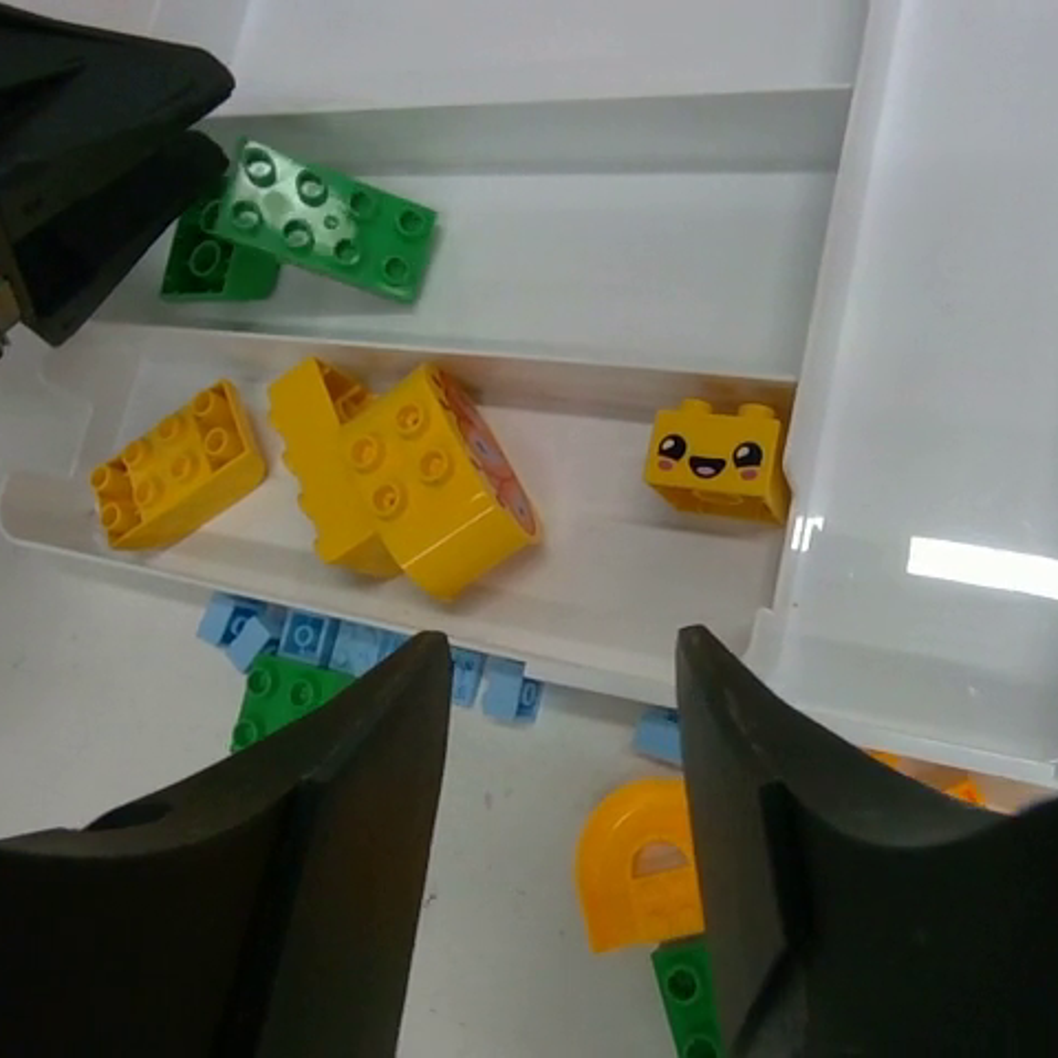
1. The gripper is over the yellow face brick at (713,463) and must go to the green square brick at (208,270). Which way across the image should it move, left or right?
left
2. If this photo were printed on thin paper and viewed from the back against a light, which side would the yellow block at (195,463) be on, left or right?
right
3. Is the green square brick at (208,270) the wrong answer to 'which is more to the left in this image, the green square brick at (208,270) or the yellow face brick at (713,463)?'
no
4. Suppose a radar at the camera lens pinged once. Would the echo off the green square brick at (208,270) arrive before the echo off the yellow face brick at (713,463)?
no
